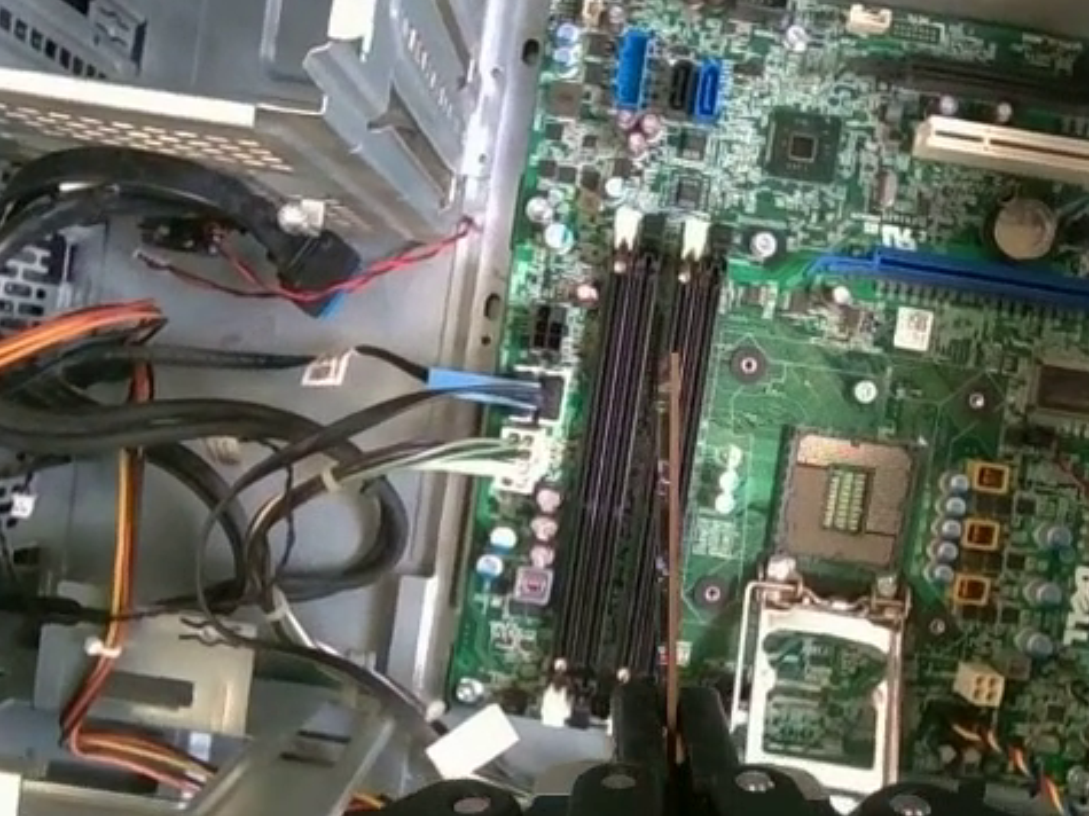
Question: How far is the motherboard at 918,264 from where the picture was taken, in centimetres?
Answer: Maybe 28.2 cm.

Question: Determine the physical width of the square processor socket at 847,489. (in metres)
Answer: It measures about 0.040 m.

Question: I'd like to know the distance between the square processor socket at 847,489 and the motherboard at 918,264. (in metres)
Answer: That's roughly 0.075 m.

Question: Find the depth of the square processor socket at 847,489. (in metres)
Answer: Approximately 0.296 m.

